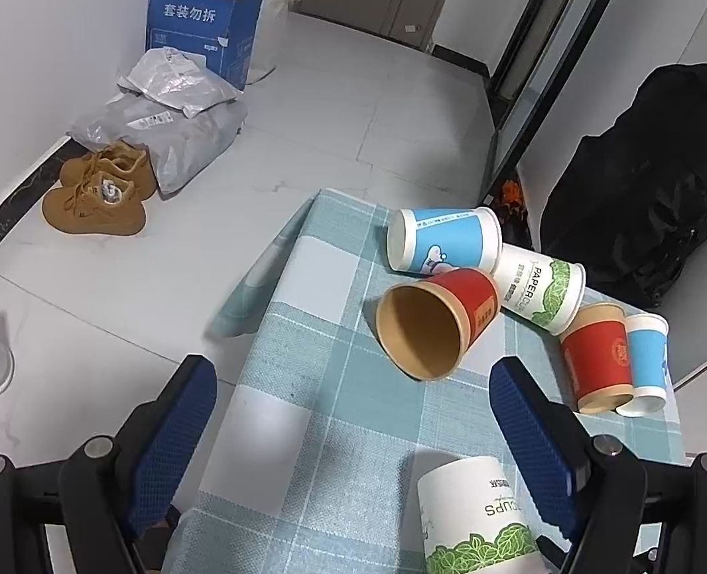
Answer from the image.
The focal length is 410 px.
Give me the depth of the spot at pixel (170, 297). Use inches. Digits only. 28.2
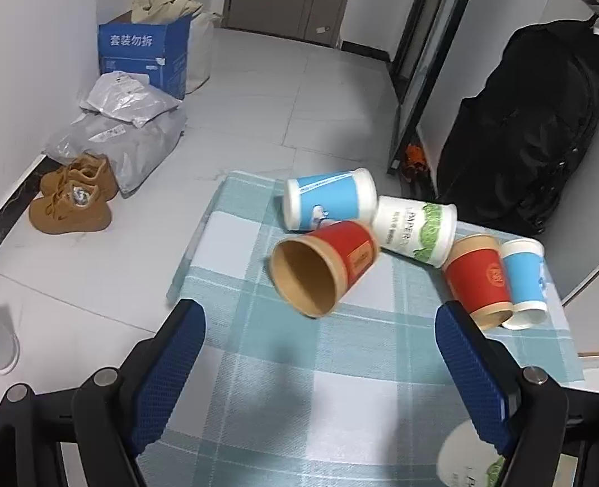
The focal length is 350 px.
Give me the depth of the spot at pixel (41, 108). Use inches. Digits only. 28.2
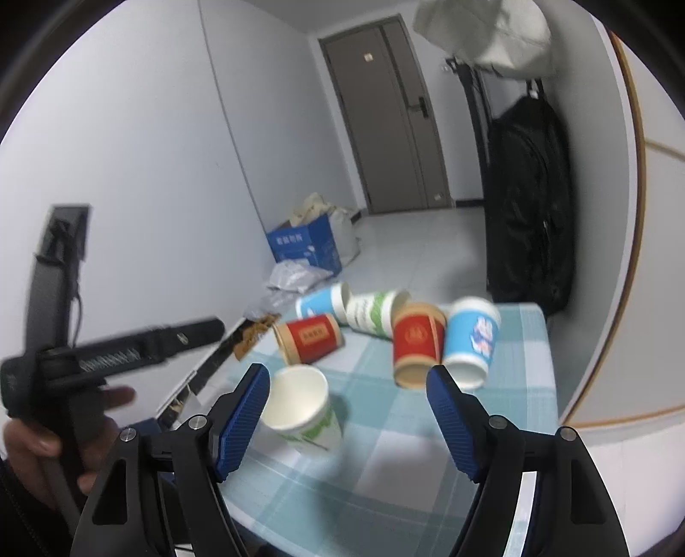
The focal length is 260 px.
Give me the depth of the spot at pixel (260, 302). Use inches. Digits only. 48.3
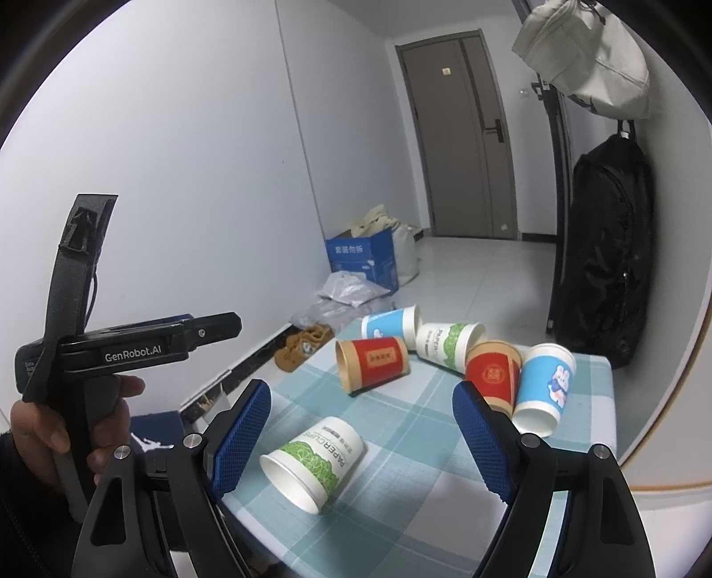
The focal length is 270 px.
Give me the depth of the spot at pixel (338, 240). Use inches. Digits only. 52.9
